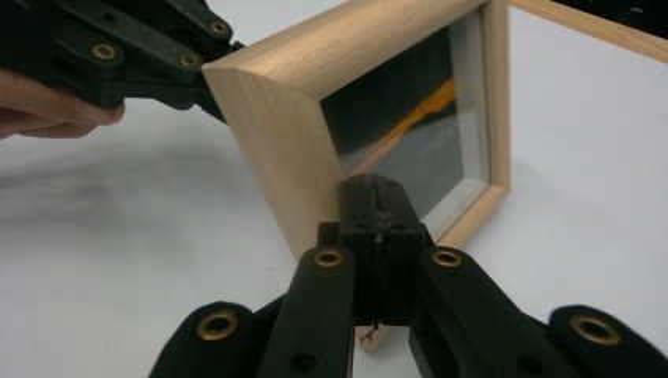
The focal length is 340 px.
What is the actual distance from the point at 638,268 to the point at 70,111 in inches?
10.23

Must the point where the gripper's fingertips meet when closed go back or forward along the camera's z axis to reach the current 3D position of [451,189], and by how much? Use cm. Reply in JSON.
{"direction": "forward", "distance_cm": 6.0}

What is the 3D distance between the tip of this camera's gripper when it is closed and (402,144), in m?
0.04

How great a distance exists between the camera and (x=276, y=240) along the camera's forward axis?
188 millimetres

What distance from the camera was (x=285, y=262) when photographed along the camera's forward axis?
7.06 inches

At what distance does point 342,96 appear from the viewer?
9.9 centimetres

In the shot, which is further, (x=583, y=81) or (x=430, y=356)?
(x=583, y=81)

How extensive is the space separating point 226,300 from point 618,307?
185 millimetres

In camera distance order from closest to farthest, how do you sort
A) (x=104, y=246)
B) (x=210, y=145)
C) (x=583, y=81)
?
1. (x=104, y=246)
2. (x=210, y=145)
3. (x=583, y=81)

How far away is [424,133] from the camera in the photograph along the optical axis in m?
0.15

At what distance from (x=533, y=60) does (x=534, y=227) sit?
18.4 centimetres

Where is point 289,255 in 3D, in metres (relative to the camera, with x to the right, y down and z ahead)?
(-0.023, 0.035, 0.182)

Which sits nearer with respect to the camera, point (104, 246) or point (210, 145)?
point (104, 246)

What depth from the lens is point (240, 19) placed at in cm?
36.9

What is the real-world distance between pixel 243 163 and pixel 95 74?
0.13m

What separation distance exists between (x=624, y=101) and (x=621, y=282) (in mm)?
163

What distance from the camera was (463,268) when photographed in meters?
0.07

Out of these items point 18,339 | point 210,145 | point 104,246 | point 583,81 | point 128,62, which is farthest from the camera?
point 583,81

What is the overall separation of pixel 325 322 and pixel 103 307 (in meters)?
0.16

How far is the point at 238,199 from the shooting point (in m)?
0.21

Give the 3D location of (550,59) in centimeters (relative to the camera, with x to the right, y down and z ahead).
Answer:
(19.0, -11.4, 29.6)

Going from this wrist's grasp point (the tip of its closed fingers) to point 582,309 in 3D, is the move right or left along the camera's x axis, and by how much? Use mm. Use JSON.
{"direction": "right", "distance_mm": 34}

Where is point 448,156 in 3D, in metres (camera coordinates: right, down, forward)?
(0.056, -0.016, 0.165)

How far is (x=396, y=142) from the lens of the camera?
13.1cm

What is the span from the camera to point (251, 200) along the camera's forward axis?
206 mm

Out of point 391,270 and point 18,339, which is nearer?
point 391,270

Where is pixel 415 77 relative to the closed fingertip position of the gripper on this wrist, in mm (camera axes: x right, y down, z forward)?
(24, -54, 26)
